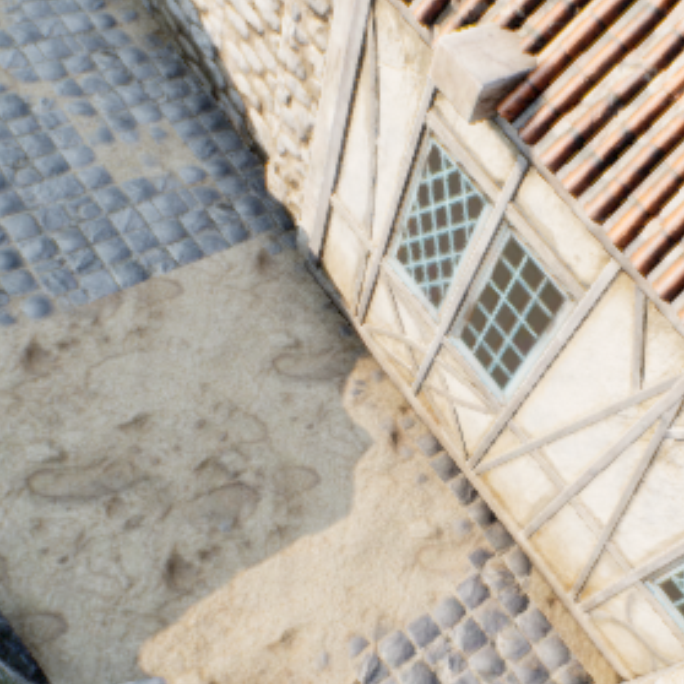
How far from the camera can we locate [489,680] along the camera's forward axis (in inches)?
216

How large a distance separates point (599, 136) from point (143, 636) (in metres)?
4.28

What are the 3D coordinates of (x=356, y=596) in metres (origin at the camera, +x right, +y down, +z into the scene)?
(0.13, 1.92, 5.71)

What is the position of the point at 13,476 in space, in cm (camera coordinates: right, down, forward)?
(-224, 100, 589)

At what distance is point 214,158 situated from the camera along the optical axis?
7.80m

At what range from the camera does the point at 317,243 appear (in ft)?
22.6

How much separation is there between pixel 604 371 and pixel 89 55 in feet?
19.7

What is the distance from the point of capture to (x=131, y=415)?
627 centimetres

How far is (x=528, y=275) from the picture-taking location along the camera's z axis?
4.75 m

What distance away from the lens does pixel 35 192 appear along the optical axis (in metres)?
7.25

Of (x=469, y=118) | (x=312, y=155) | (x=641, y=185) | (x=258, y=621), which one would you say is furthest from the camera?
(x=312, y=155)

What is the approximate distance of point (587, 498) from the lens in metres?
5.13

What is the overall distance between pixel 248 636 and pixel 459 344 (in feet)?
8.39

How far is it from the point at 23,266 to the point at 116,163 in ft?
4.36

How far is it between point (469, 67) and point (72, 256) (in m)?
4.05

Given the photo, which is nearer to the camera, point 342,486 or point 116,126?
point 342,486

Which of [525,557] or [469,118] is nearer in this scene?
[469,118]

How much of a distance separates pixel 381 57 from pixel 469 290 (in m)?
1.54

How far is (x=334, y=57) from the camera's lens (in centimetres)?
563

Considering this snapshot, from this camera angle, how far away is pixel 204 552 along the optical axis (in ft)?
18.9

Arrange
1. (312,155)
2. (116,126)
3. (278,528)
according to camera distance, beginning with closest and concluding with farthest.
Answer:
(278,528)
(312,155)
(116,126)

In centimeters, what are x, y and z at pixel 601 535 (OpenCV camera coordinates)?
(181, 135, 511)
